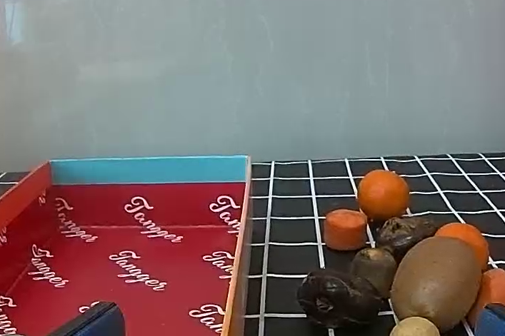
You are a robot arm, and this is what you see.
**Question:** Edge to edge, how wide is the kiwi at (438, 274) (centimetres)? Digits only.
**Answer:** 4.5

